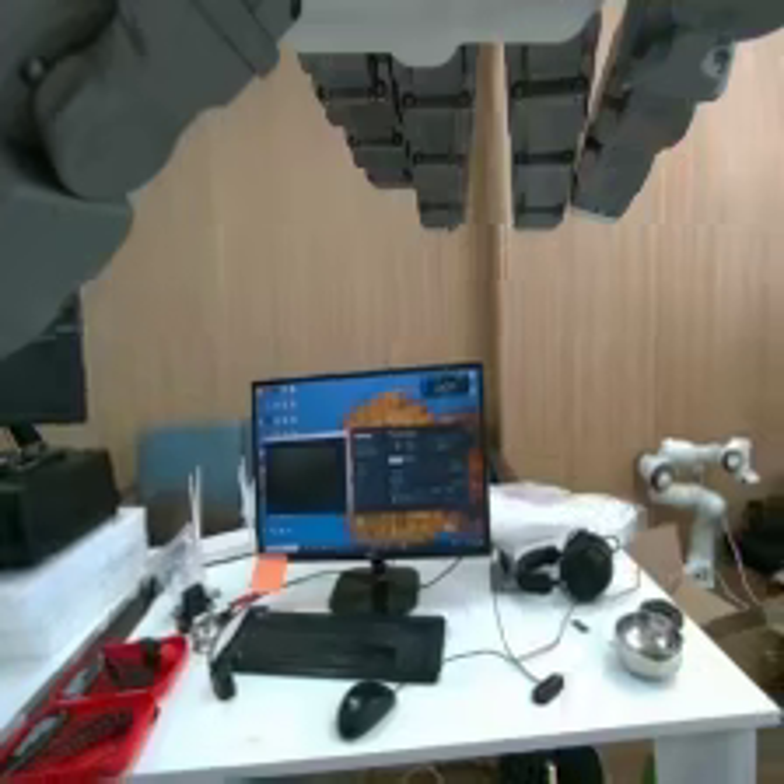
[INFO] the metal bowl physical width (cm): 10
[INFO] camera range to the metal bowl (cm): 81
